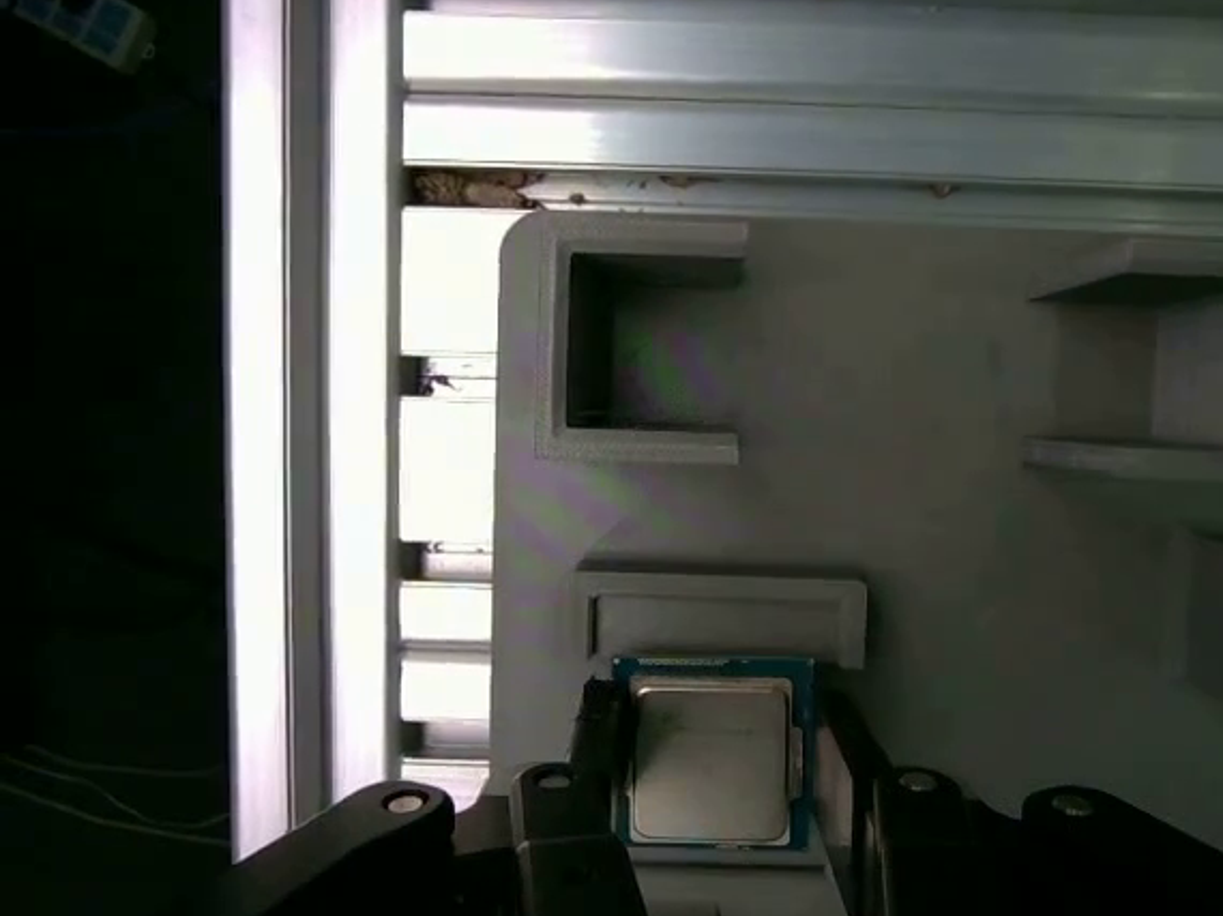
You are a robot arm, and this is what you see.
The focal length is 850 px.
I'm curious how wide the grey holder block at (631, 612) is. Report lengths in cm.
1.6
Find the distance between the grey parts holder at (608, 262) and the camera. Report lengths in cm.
14.4
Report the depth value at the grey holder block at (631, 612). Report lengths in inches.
6.5
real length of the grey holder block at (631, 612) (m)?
0.056
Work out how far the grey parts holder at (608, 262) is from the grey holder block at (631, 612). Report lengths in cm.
6.7
